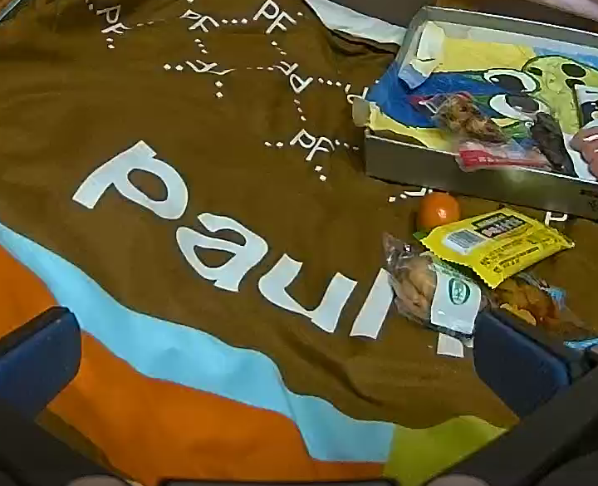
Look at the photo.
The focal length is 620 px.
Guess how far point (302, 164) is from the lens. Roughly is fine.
44 centimeters
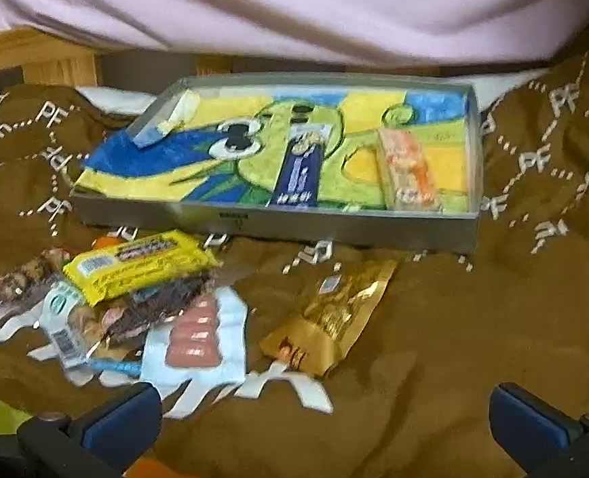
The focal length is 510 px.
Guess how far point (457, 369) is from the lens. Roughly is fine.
24 centimeters
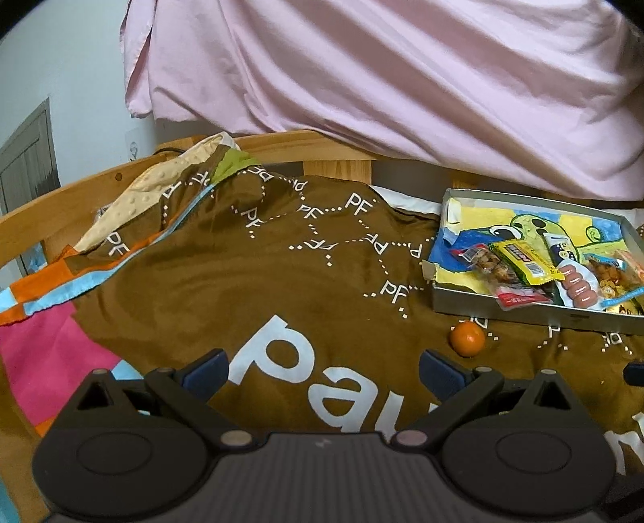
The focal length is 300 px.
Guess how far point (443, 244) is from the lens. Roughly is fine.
34 centimeters
